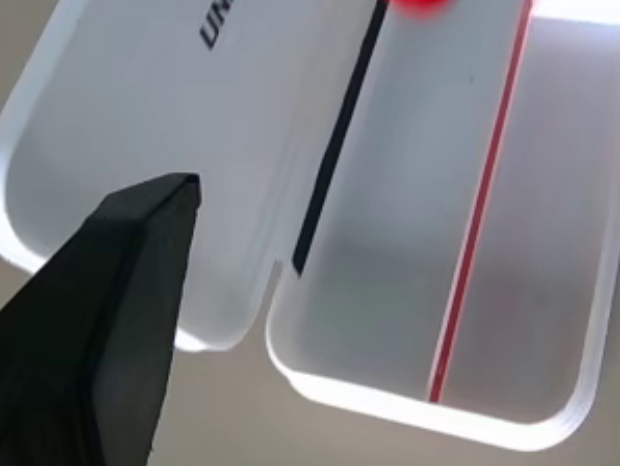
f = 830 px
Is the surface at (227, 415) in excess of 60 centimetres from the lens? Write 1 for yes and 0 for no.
0
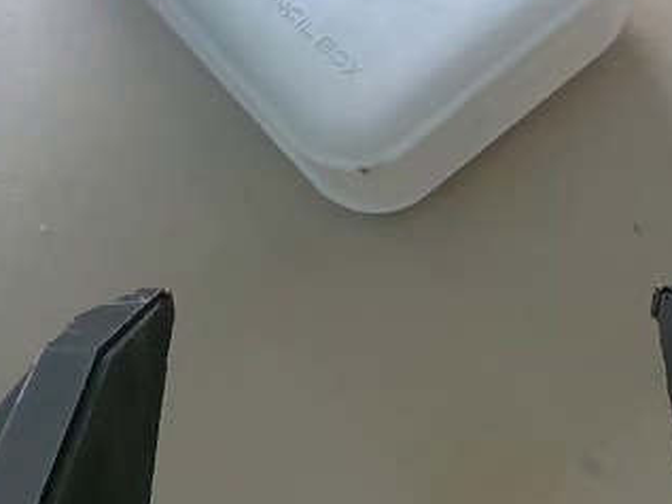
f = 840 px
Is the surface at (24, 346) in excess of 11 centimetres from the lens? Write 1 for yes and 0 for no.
1
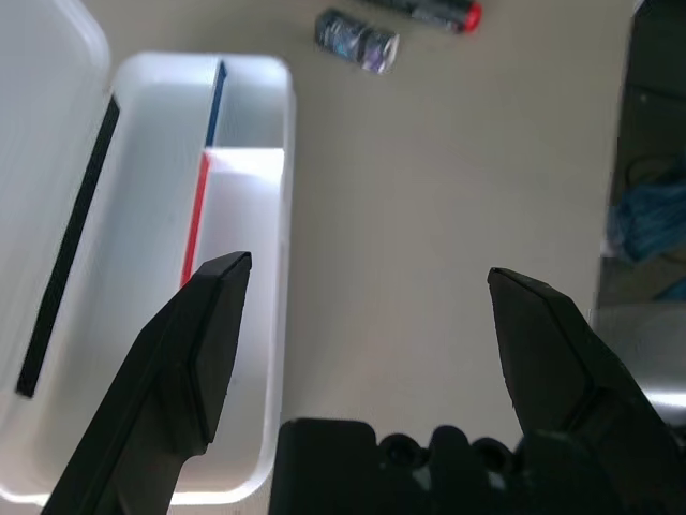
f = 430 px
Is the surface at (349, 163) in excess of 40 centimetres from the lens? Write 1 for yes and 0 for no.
0
